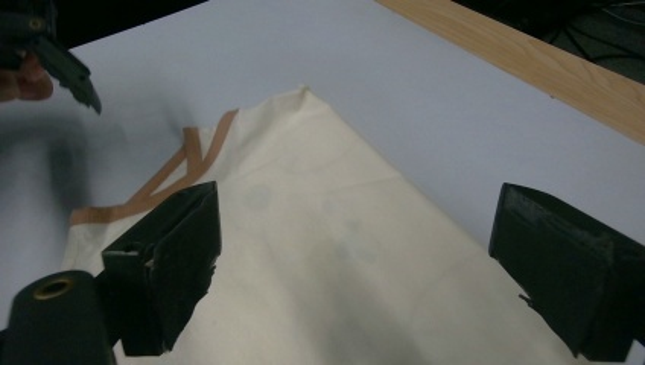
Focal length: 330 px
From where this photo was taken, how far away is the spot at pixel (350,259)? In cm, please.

19.7

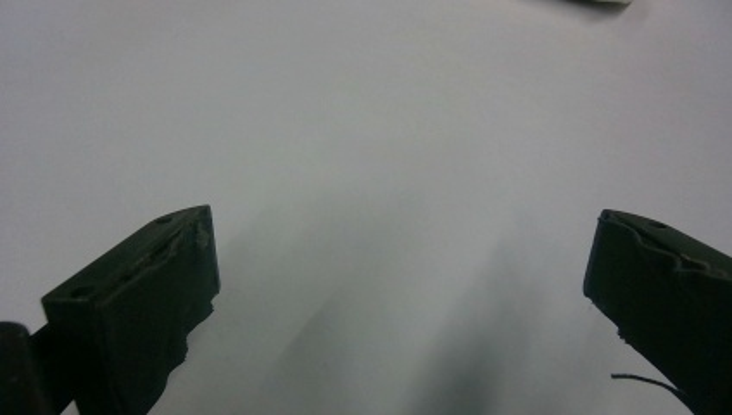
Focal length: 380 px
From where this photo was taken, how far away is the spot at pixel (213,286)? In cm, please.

8.5

